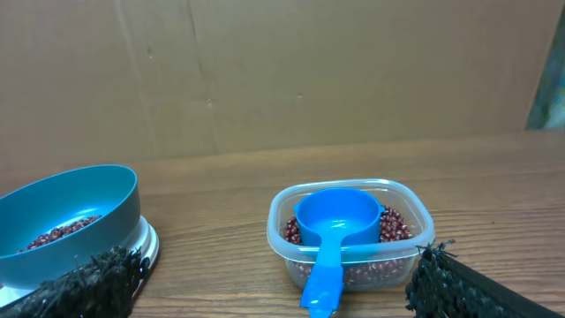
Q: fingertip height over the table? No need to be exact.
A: The tips are 18 cm up.
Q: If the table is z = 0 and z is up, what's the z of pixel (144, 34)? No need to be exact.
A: Its height is 26 cm.
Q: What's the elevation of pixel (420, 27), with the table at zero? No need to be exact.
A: It's 22 cm up.
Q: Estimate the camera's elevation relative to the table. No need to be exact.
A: The camera is at 25 cm.
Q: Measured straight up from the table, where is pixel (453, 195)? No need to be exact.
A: It's 0 cm up.
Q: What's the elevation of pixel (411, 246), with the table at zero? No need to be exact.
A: It's 7 cm up.
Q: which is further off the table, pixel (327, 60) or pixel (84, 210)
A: It's pixel (327, 60).
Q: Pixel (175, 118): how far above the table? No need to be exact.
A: Its height is 9 cm.
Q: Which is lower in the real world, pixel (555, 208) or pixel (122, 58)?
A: Pixel (555, 208) is lower.
